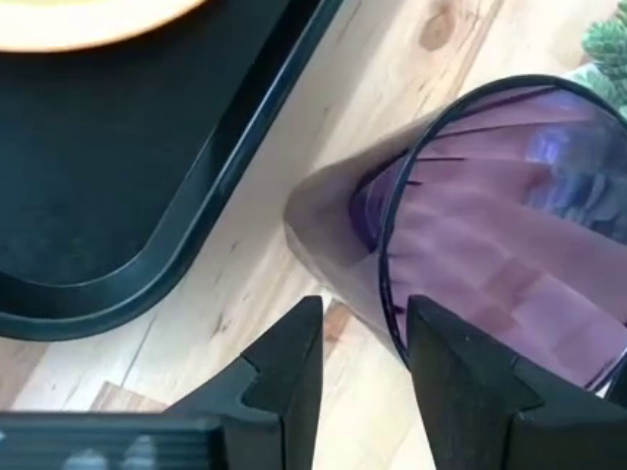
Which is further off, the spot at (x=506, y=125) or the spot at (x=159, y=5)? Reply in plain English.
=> As for the spot at (x=506, y=125) and the spot at (x=159, y=5), the farther away is the spot at (x=159, y=5).
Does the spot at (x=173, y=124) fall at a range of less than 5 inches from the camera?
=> nope
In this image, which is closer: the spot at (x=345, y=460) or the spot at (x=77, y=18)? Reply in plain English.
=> Comparing the spot at (x=345, y=460) with the spot at (x=77, y=18), the nearer to the camera is the spot at (x=77, y=18).
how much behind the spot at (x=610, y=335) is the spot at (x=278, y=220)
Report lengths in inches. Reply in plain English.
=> Taking the spot at (x=610, y=335) as the reference, the spot at (x=278, y=220) is farther away by 4.8 inches.
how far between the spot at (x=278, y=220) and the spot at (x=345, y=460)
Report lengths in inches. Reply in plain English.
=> distance from the spot at (x=278, y=220) to the spot at (x=345, y=460) is roughly 5.9 inches
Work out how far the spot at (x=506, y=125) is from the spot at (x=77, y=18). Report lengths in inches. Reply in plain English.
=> From the spot at (x=506, y=125) to the spot at (x=77, y=18) it is 6.9 inches.
